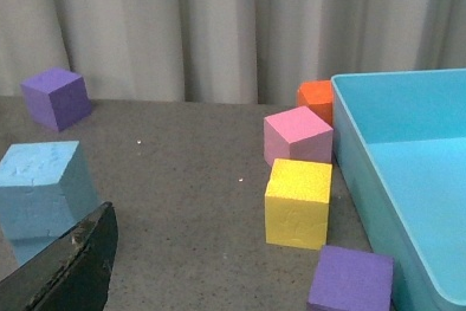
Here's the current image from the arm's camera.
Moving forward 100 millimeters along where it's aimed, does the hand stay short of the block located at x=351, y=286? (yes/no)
yes
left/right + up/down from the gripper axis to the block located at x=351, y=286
Go 5.8 centimeters to the right and 21.7 centimeters down.
